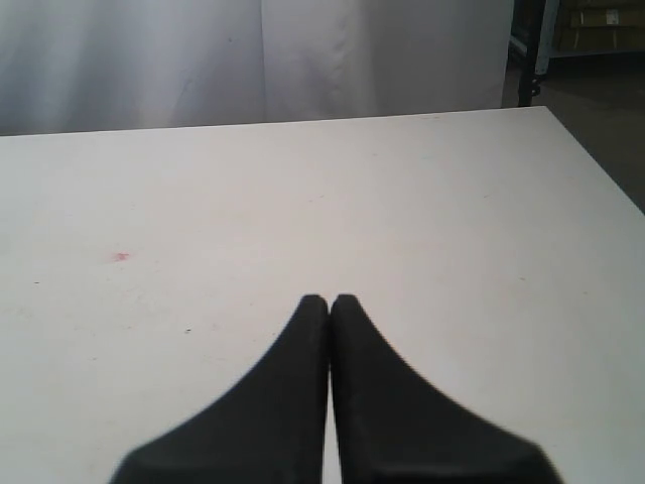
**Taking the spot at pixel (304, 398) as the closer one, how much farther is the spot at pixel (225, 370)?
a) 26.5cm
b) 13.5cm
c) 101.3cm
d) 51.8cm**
a

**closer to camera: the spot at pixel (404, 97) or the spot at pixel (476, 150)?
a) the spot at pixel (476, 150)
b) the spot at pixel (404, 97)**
a

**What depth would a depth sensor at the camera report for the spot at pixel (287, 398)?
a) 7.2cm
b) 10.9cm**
a

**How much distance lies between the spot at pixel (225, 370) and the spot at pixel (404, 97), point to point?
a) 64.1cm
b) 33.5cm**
a

